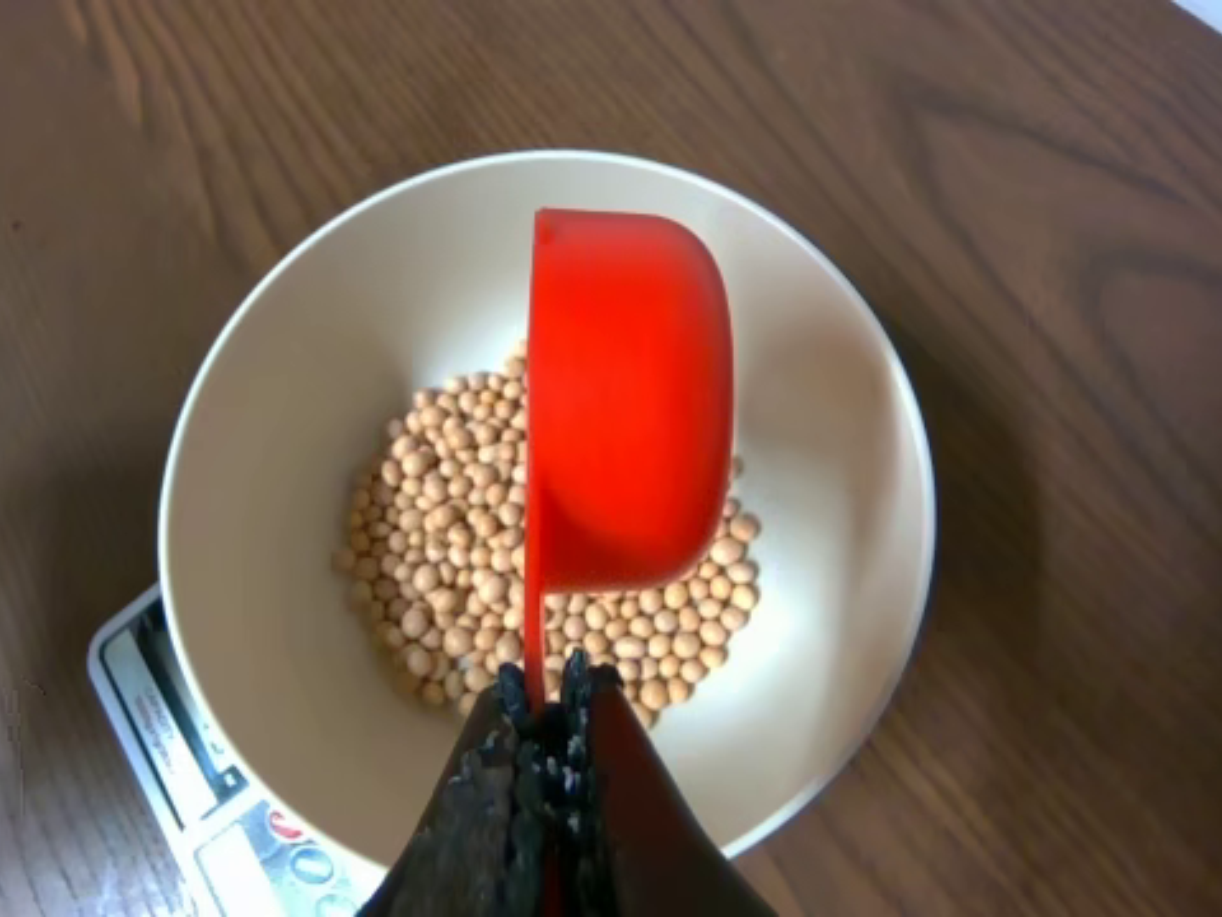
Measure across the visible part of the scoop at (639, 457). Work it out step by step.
Real size: about 2.7 cm
Endpoints: (529, 456), (727, 459)
Apparent size = sqrt((727 - 529)^2 + (459 - 456)^2) = 198 px
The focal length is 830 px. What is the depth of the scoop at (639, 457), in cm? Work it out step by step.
Depth = focal length * real size / apparent size = 830 * 2.7 / 198 = 11.3 cm
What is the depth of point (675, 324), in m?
0.109
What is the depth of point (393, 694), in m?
0.220
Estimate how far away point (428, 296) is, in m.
0.231
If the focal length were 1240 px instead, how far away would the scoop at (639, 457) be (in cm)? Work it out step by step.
Depth = focal length * real size / apparent size = 1240 * 2.7 / 198 = 16.9 cm
